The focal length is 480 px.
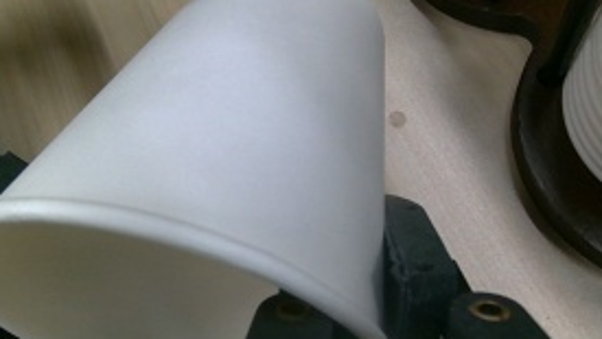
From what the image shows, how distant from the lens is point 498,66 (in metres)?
0.171

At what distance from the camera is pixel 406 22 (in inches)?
7.31

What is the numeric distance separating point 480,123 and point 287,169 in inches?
4.74

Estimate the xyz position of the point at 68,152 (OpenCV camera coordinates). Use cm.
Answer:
(-3.0, -0.2, 6.2)

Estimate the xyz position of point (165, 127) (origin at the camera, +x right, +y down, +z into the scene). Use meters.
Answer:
(-0.017, -0.005, 0.062)

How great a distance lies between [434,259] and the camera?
6.9cm

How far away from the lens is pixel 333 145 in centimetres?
7.3

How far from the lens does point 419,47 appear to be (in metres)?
0.181

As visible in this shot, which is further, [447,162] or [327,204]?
[447,162]

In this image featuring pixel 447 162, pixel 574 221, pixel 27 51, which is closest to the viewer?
pixel 574 221

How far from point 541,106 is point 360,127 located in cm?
9.6

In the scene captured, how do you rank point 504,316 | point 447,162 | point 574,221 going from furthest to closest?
1. point 447,162
2. point 574,221
3. point 504,316

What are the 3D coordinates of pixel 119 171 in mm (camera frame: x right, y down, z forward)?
(-21, 0, 56)

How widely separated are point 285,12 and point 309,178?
0.037 meters

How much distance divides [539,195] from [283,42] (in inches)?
4.04

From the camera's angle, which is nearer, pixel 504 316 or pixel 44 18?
pixel 504 316

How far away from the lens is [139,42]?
0.697 ft

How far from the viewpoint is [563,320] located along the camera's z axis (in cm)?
13.6

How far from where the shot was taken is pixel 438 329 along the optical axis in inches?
2.63

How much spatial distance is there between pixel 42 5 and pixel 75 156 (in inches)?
8.28

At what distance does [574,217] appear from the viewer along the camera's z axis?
0.136m

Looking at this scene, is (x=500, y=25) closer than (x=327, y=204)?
No

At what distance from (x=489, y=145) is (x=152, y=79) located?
12.4cm
